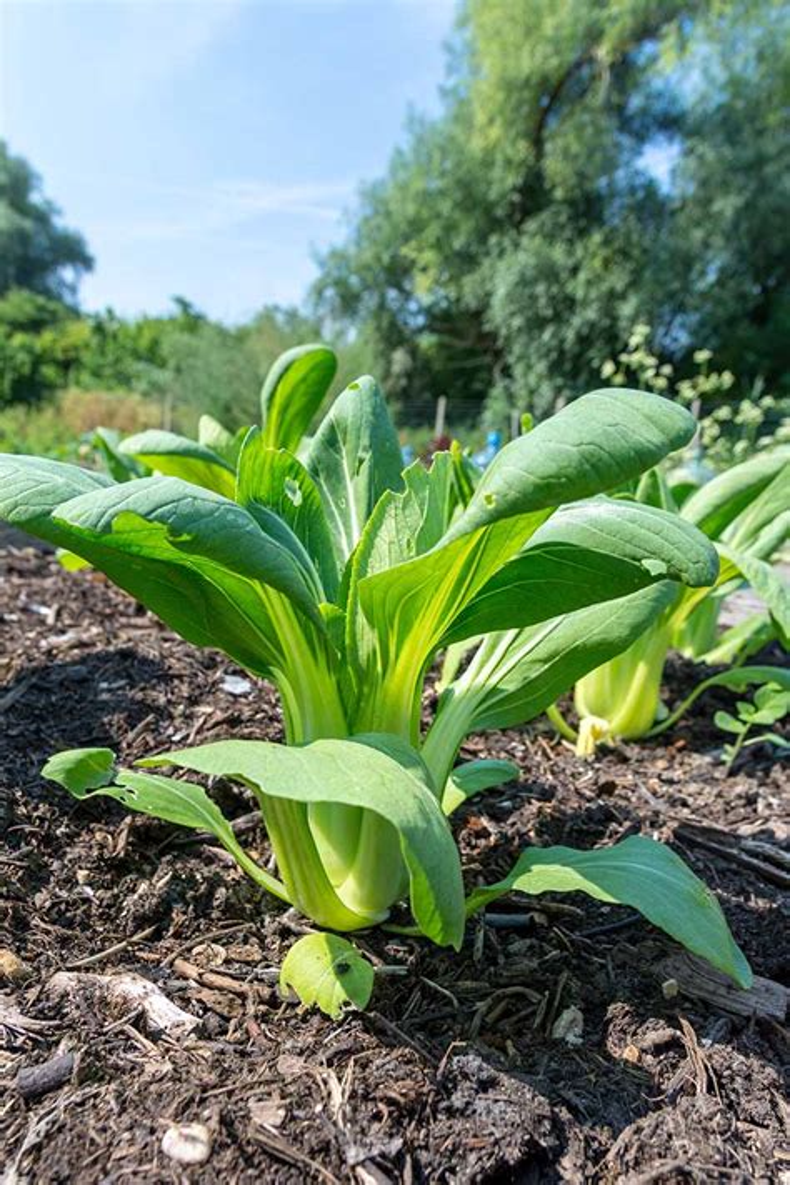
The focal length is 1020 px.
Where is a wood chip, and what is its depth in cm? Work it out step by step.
Pixel: (124, 999)
Edge pixels: (52, 977), (199, 1024)
Span in pixels = √((199 - 52)² + (1024 - 977)²) = 154 px
Real span ≈ 6.8 cm
Distance from the camera = focal length × real span / span in pixels = 1020 × 6.8 / 154 = 45.0 cm
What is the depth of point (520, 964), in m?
0.49
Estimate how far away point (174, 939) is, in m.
0.50
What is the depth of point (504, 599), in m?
0.47
